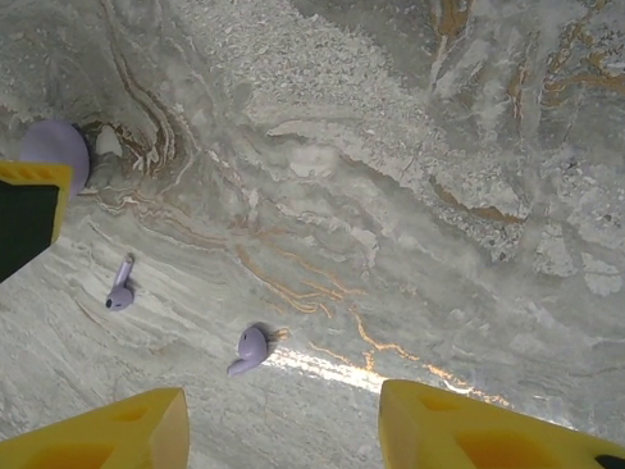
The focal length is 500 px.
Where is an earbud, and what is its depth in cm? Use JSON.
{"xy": [254, 347], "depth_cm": 25.0}
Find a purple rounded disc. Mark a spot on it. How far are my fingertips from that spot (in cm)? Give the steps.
Where the fingertips would meet: at (283, 406), depth ≈ 9.4 cm
Purple rounded disc: at (51, 140), depth ≈ 29.2 cm
Ahead = object depth - fingertip depth = 29.2 - 9.4 = 19.8 cm
Right of the fingertips ≈ -13.4 cm
Down from the fingertips ≈ -8.0 cm
Straight-line distance = √(ahead² + right² + down²) = √(19.8² + (-13.4)² + (-8.0)²) = 25.2 cm
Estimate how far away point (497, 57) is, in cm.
19.1
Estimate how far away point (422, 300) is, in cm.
21.7
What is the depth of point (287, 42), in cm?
23.3
